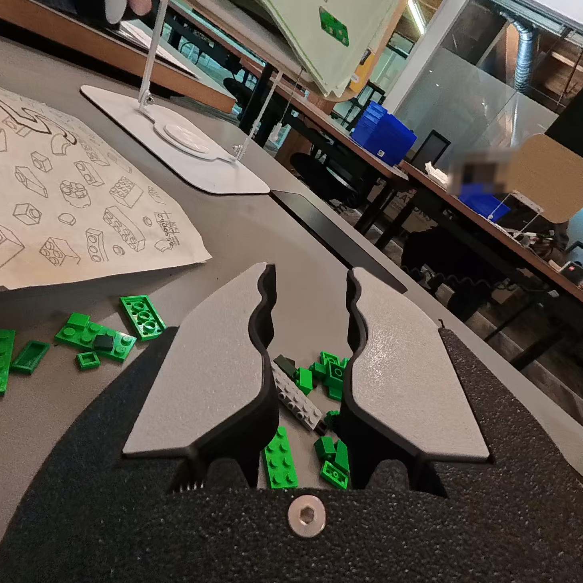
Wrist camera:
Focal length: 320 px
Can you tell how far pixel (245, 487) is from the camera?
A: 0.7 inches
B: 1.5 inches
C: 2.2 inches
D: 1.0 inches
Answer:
C
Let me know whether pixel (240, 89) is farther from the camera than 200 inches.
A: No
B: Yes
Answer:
A
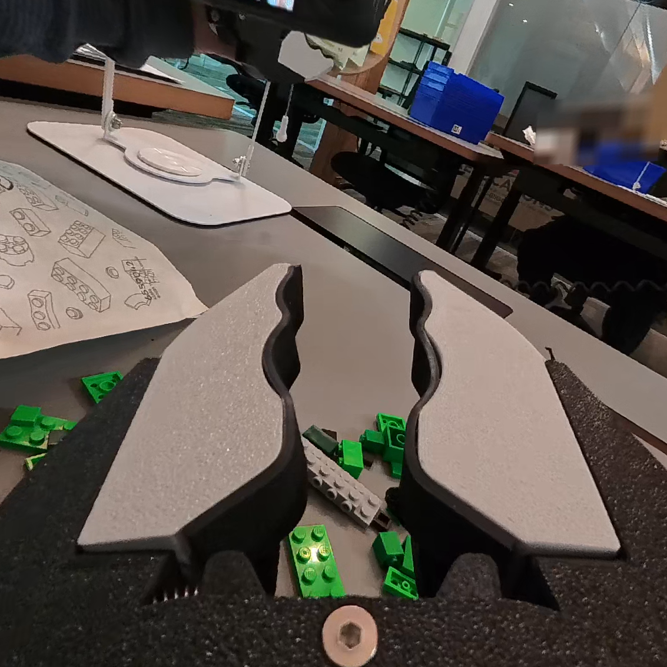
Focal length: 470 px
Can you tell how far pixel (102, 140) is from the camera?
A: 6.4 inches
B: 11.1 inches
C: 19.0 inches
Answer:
C
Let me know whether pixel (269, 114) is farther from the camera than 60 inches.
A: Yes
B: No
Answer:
A
